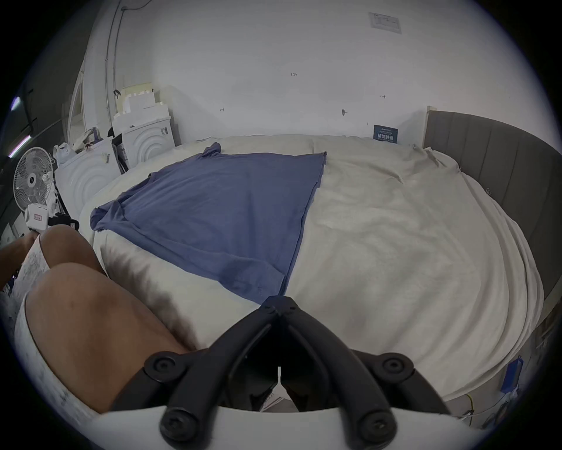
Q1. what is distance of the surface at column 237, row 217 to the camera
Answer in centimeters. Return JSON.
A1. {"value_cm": 27}

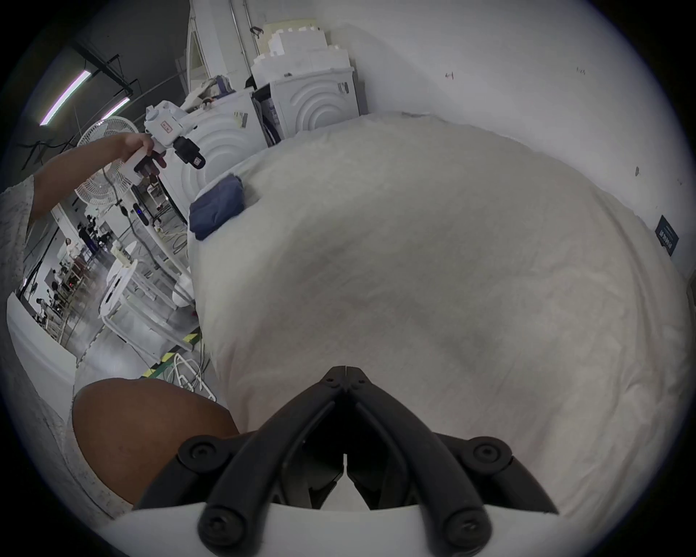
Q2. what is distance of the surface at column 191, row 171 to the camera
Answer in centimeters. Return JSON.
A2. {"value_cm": 70}

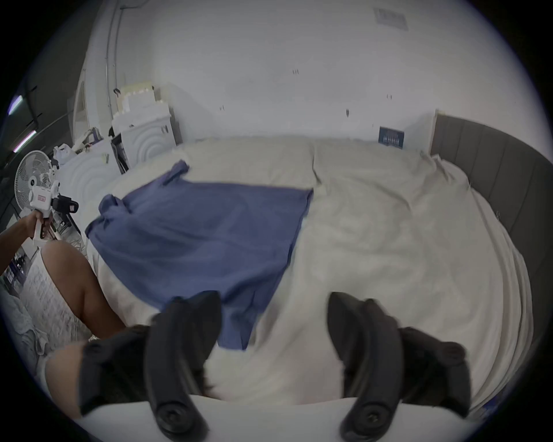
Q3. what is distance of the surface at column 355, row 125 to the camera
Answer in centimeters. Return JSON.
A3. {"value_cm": 87}

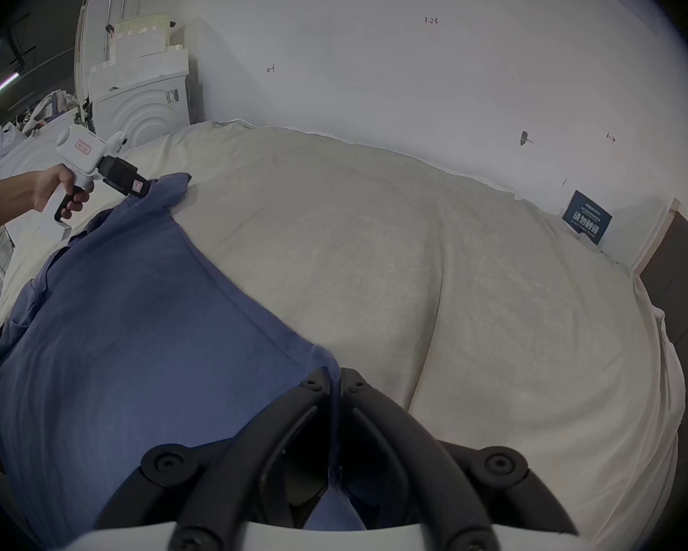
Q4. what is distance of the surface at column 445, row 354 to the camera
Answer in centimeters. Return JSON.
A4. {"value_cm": 19}

